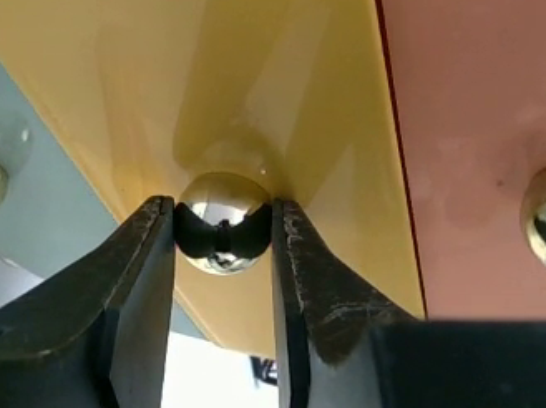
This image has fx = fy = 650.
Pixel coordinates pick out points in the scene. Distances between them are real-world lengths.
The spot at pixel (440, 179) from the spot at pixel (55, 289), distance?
about 0.082 metres
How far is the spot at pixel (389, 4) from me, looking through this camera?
about 0.101 metres
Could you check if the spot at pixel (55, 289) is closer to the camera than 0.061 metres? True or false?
false
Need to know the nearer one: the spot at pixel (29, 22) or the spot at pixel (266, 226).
the spot at pixel (29, 22)
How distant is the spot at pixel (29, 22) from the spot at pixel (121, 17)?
about 0.019 metres
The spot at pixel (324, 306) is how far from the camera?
about 0.086 metres
